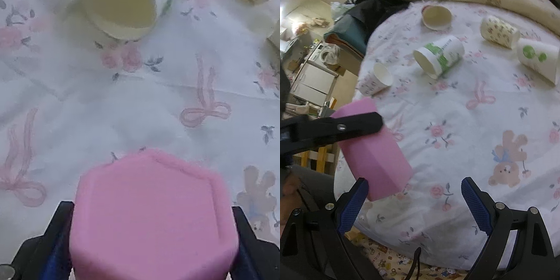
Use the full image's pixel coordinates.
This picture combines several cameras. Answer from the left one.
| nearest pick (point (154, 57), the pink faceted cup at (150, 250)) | pink faceted cup at (150, 250) |
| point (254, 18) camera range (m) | 0.320 |
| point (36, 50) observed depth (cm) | 22.0 |
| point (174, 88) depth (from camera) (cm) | 26.2 |
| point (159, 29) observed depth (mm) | 265 |
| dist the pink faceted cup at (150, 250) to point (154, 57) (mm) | 201 |
